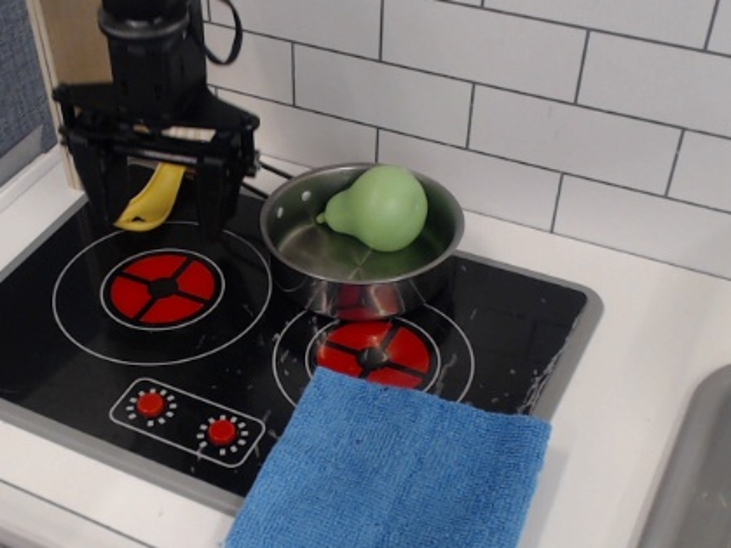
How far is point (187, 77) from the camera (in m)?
0.49
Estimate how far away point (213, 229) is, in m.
0.52
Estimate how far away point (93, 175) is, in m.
0.52
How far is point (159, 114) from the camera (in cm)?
48.3
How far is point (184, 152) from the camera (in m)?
0.50
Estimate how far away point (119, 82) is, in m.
0.48
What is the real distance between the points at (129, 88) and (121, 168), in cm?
6.7
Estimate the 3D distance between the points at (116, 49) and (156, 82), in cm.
2.2
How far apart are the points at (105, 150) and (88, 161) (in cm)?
1.1
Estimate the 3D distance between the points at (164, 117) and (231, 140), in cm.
3.2
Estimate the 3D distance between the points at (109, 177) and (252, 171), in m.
0.08
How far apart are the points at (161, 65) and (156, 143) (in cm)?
4.7
